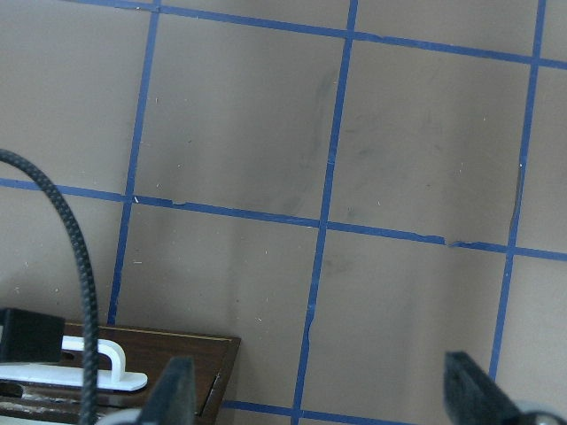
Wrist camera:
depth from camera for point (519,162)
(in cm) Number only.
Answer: 51.4
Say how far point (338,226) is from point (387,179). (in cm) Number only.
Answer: 8.4
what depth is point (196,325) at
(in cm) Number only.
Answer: 51.3
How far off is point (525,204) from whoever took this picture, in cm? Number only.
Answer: 51.4
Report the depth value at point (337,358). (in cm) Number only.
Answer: 51.5
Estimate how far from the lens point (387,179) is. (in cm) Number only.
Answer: 51.3
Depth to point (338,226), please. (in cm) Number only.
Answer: 51.3
